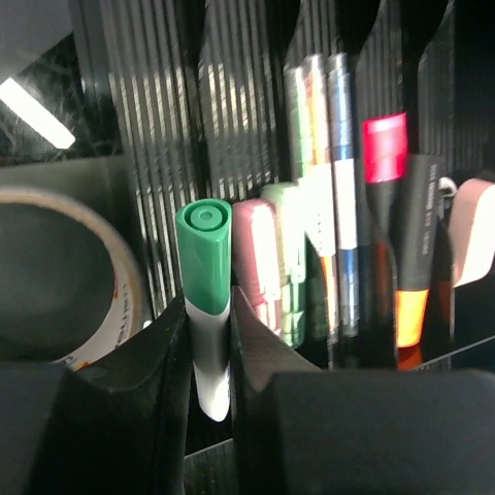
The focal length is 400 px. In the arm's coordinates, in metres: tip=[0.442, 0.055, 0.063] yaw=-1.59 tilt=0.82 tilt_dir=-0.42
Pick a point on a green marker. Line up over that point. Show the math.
Green marker: pixel (284, 196)
Going straight down, the gripper lands at: (173, 292)
Offset right in the image ≈ 0.046 m
Offset up in the image ≈ 0.046 m
Image right, in the arm's axes = (cos(yaw), sin(yaw)) = (cos(-1.59), sin(-1.59)) = (-0.019, -1.000)
Image up, in the arm's axes = (-sin(yaw), cos(yaw)) = (1.000, -0.019)
Move = offset right · image right + offset up · image up = 0.046 · (-0.019, -1.000) + 0.046 · (1.000, -0.019) = (0.045, -0.047) m
Goal = tip + move = (0.442, 0.055) + (0.045, -0.047) = (0.487, 0.008) m
Distance to move = √(0.045² + (-0.047)²) = 0.065 m
Lined up before the move (within 0.02 m)? 0.065 ≥ 0.02, so no
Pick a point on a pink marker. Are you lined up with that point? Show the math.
Pink marker: pixel (255, 224)
Going straight down, the gripper lands at: (173, 292)
Offset right in the image ≈ 0.031 m
Offset up in the image ≈ 0.033 m
Image right, in the arm's axes = (cos(yaw), sin(yaw)) = (cos(-1.59), sin(-1.59)) = (-0.019, -1.000)
Image up, in the arm's axes = (-sin(yaw), cos(yaw)) = (1.000, -0.019)
Move = offset right · image right + offset up · image up = 0.031 · (-0.019, -1.000) + 0.033 · (1.000, -0.019) = (0.032, -0.032) m
Goal = tip + move = (0.442, 0.055) + (0.032, -0.032) = (0.474, 0.023) m
Distance to move = √(0.032² + (-0.032)²) = 0.045 m
Lined up (within 0.02 m)? 0.045 ≥ 0.02, so no
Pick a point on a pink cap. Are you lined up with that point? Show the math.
Pink cap: pixel (385, 133)
Going straight down, the gripper lands at: (173, 292)
Offset right in the image ≈ 0.111 m
Offset up in the image ≈ 0.079 m
Image right, in the arm's axes = (cos(yaw), sin(yaw)) = (cos(-1.59), sin(-1.59)) = (-0.019, -1.000)
Image up, in the arm's axes = (-sin(yaw), cos(yaw)) = (1.000, -0.019)
Move = offset right · image right + offset up · image up = 0.111 · (-0.019, -1.000) + 0.079 · (1.000, -0.019) = (0.077, -0.113) m
Goal = tip + move = (0.442, 0.055) + (0.077, -0.113) = (0.519, -0.058) m
Distance to move = √(0.077² + (-0.113)²) = 0.137 m
Lined up (within 0.02 m)? 0.137 ≥ 0.02, so no
